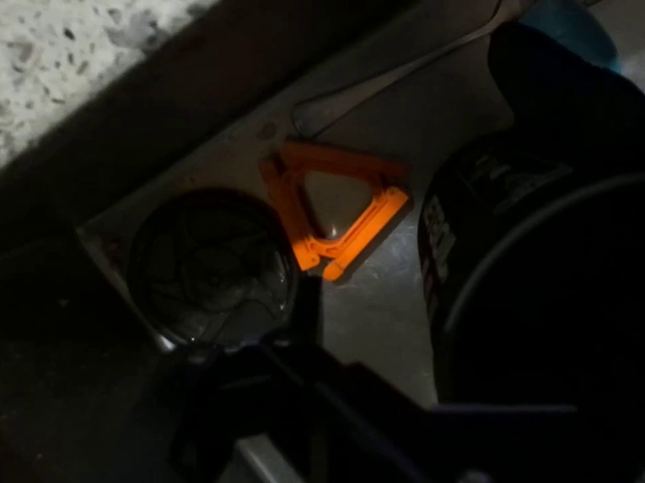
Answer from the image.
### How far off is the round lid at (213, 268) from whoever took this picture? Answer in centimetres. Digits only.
31.6

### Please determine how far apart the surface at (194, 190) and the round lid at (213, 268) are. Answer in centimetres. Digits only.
5.0

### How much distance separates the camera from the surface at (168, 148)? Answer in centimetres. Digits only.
26.5

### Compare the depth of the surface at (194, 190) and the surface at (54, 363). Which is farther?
surface at (194, 190)

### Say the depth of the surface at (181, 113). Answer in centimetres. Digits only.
20.6

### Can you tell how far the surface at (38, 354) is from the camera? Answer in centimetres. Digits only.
25.5

